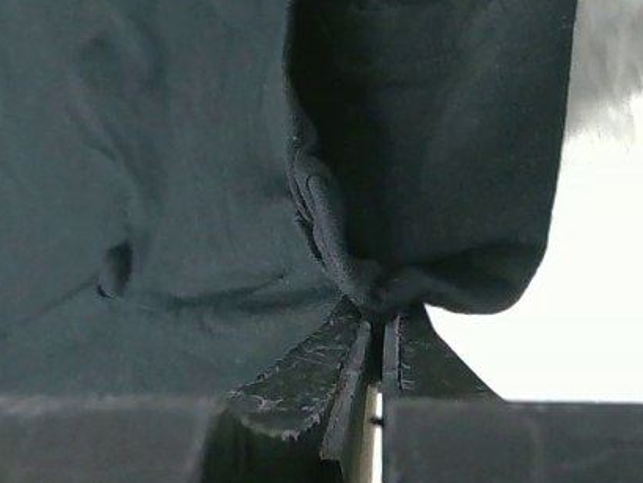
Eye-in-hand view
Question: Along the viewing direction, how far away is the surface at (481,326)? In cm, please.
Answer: 25.0 centimeters or so.

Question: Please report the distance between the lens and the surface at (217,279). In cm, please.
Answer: Close to 30.7 centimeters.

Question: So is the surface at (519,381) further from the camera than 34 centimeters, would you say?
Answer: no

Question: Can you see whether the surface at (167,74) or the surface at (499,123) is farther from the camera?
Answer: It's the surface at (167,74).

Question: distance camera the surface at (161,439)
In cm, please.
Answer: 3.4 centimeters from the camera.

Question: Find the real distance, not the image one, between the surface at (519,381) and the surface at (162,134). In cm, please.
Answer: 20.2 centimeters

